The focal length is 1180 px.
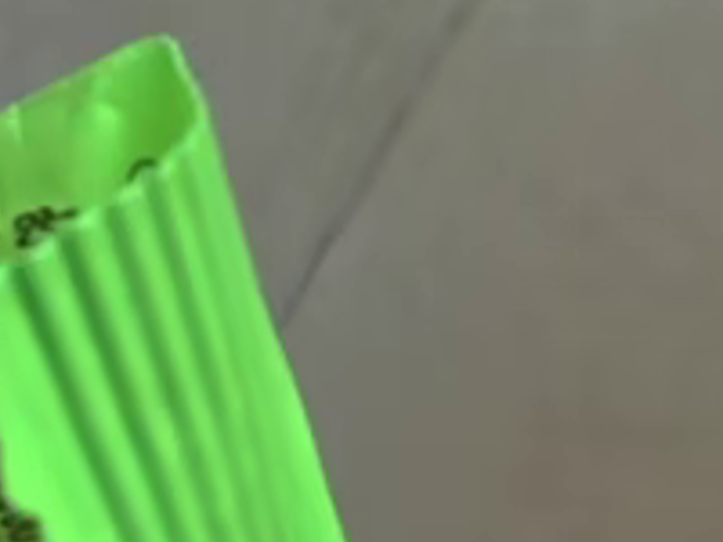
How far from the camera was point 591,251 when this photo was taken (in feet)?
0.92

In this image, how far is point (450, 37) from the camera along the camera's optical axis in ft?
0.85

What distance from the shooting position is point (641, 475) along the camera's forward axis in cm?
30.6

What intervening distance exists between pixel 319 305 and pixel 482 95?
0.06m

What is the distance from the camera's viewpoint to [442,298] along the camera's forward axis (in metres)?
0.28

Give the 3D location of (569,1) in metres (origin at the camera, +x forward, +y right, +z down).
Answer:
(0.260, 0.044, -0.057)

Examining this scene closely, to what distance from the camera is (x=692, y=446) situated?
305 mm

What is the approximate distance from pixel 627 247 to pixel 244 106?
0.317ft

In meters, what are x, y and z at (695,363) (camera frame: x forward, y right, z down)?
(0.297, 0.082, 0.023)

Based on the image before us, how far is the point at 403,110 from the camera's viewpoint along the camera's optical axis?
262 mm

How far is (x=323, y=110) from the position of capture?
258 mm

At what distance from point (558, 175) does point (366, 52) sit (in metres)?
0.05

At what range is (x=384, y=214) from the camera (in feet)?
0.88

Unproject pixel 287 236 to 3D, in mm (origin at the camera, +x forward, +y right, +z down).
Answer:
(267, -17, -7)

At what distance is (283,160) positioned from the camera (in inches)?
10.27

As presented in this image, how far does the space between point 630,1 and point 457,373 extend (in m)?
0.09
